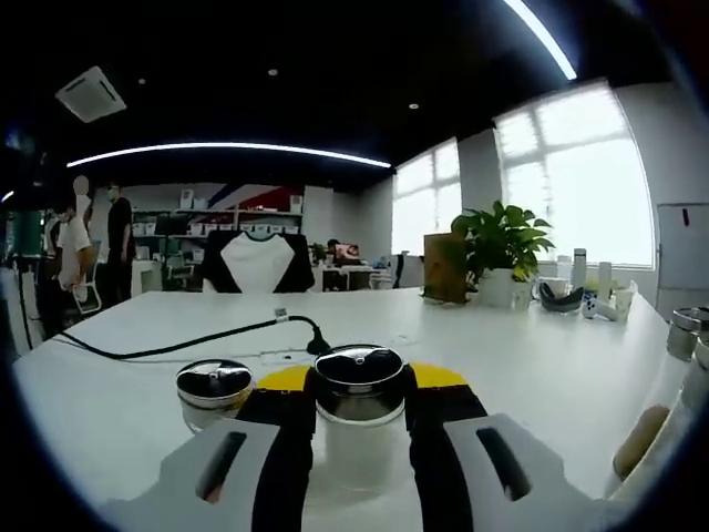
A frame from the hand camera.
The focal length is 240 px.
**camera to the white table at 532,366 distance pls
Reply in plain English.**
The distance between the camera and the white table at 532,366 comes out to 25.1 centimeters.

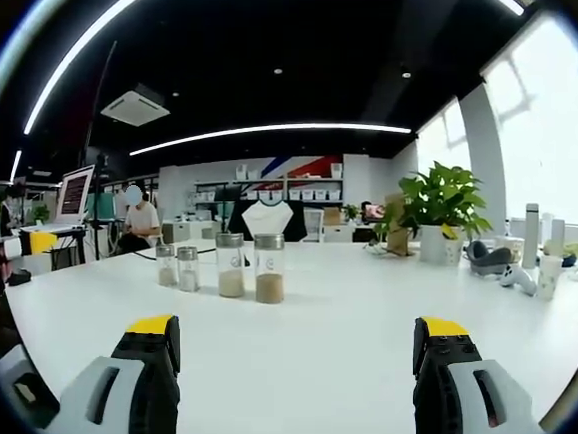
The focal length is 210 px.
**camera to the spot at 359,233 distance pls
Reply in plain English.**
The distance between the camera and the spot at 359,233 comes out to 321.0 centimeters.

